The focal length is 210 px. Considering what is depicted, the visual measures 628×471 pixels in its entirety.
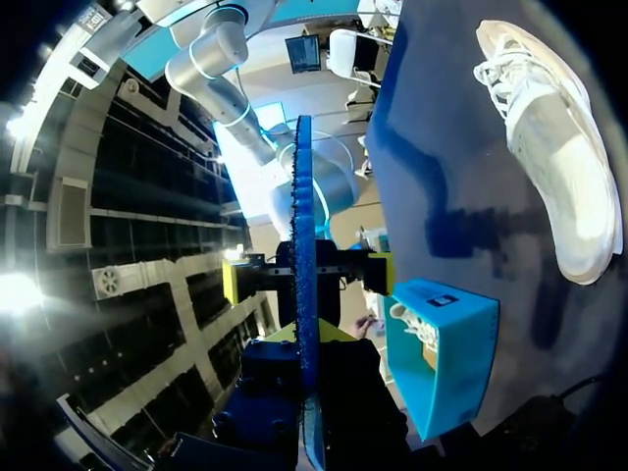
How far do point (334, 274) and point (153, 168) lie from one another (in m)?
4.439

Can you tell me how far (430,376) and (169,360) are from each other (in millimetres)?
4043

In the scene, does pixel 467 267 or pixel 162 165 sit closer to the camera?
pixel 467 267

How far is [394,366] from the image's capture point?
56.7 centimetres

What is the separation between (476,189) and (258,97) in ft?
8.700

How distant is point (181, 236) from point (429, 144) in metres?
4.411

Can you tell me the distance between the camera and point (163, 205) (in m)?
3.272

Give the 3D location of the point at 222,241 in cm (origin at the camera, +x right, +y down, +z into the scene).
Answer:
(-230.2, 4.0, 498.7)

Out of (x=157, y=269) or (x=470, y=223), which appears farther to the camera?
(x=157, y=269)

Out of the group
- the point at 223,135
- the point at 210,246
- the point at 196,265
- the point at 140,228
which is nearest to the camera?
the point at 223,135

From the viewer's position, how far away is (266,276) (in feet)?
0.669

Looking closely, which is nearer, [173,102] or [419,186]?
[419,186]

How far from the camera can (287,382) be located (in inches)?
2.54

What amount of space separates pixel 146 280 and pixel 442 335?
3.900m

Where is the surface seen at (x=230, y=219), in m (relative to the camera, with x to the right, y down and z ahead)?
(-2.267, -0.582, 5.425)

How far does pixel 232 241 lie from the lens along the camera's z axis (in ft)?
17.685

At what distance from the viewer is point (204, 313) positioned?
12.809 ft

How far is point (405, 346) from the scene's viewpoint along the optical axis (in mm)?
575

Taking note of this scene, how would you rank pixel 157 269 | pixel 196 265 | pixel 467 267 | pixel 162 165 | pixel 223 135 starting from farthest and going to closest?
pixel 196 265 → pixel 162 165 → pixel 157 269 → pixel 223 135 → pixel 467 267

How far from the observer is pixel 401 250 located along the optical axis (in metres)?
0.744

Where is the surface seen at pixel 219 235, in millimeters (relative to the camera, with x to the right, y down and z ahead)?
(-2353, -110, 4910)

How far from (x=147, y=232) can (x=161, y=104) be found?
2912 mm

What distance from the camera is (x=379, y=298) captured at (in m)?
1.624
